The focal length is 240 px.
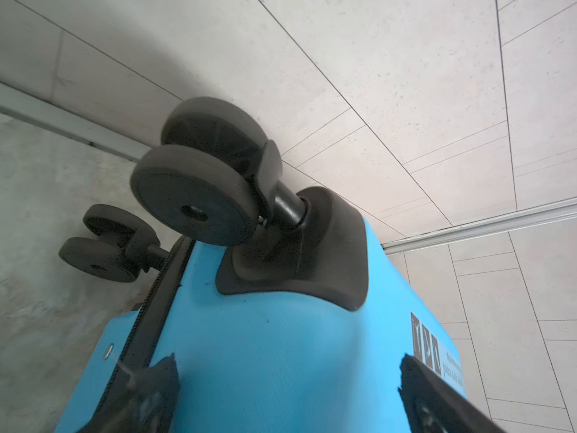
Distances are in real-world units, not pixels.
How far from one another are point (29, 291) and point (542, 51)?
503 millimetres

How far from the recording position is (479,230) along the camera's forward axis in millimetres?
641

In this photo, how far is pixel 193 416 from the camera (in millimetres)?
80

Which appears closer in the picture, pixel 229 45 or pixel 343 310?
pixel 343 310

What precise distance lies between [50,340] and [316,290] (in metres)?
0.23

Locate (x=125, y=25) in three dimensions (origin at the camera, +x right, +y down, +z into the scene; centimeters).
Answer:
(-13.6, -15.0, 21.3)

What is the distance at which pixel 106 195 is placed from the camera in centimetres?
24.7

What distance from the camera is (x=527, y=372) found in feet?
1.78

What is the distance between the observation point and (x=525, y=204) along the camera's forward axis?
0.54m

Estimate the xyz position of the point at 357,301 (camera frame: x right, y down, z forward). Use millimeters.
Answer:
(32, 37, 111)

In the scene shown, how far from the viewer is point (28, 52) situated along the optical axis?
0.701 feet

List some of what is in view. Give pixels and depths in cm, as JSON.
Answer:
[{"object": "blue shell", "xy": [274, 318], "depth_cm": 9.5}, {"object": "wheel", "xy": [193, 198], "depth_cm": 10.2}]

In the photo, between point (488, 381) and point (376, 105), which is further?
point (488, 381)

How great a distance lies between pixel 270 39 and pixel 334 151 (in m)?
0.18

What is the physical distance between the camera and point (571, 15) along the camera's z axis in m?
0.22

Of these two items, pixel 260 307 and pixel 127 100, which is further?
pixel 127 100

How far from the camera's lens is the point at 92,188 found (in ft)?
0.79
